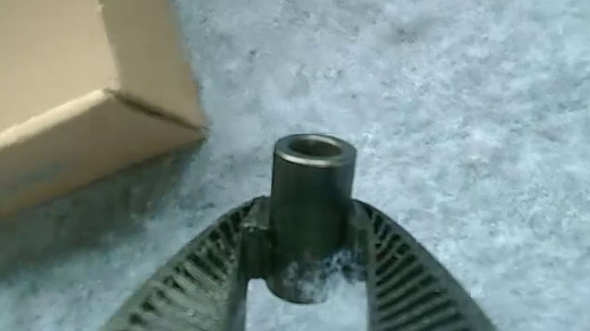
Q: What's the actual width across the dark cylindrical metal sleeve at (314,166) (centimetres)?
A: 1.7 cm
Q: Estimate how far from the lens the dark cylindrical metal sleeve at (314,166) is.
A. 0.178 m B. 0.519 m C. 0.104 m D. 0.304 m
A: C
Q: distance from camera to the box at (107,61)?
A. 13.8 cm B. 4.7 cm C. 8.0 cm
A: A
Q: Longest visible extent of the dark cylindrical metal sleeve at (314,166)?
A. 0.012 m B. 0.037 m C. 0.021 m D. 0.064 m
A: B
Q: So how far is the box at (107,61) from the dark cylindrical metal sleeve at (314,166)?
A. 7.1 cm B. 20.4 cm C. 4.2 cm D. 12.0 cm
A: A
